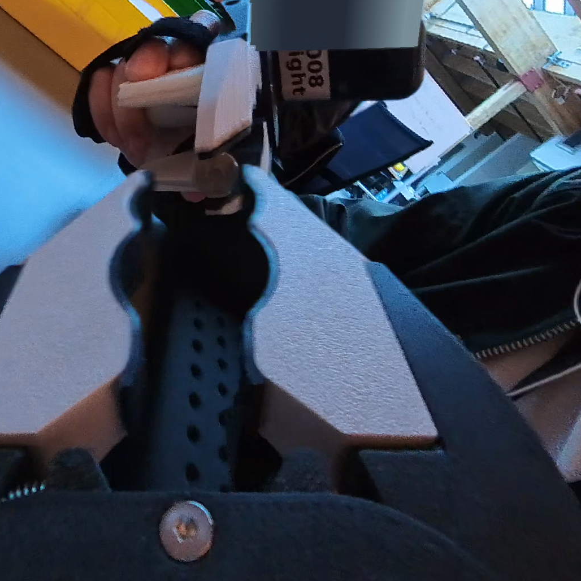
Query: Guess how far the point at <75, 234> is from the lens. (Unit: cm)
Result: 9.5 centimetres
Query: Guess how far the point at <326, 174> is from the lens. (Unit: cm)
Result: 133.7 centimetres
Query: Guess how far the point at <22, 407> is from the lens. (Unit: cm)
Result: 6.5 centimetres
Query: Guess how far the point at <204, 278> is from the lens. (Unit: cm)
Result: 36.6 centimetres
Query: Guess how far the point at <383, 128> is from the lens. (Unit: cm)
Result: 138.1 centimetres
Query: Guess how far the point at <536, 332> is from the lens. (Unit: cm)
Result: 34.4 centimetres
